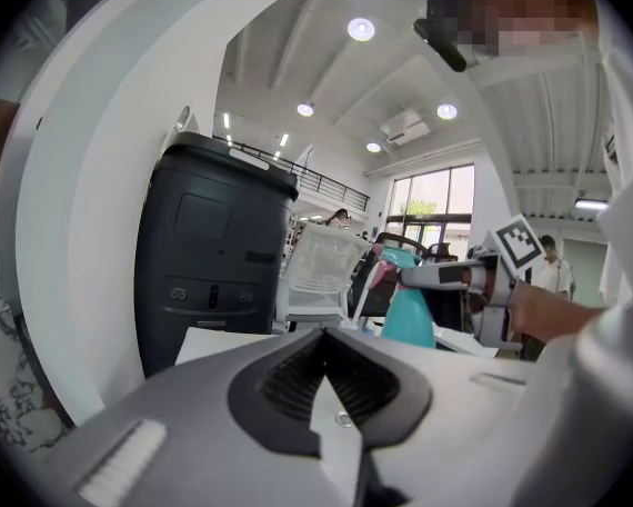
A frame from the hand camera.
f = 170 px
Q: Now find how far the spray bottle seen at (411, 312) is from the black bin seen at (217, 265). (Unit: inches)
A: That's roughly 21.2 in.
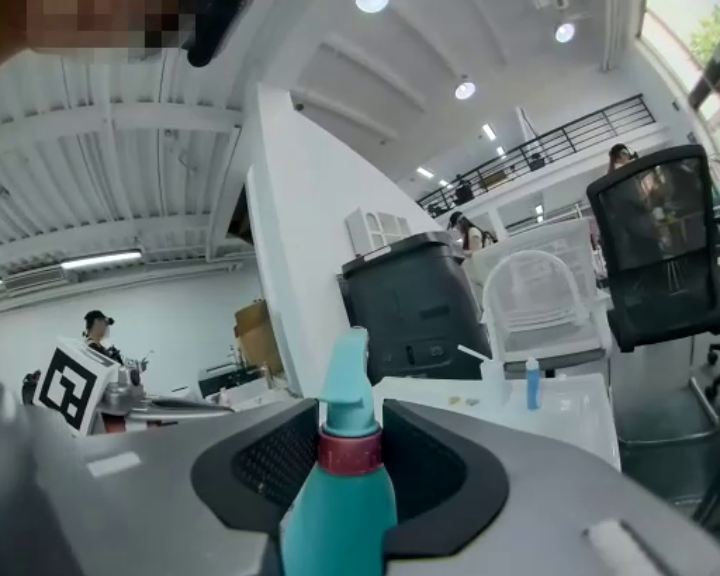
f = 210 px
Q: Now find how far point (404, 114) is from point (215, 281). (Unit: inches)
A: That's roughly 232.8 in.
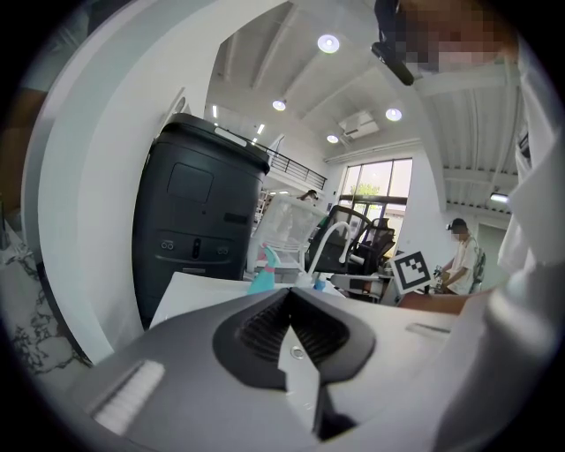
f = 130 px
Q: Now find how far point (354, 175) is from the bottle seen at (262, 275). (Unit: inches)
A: That's roughly 266.2 in.
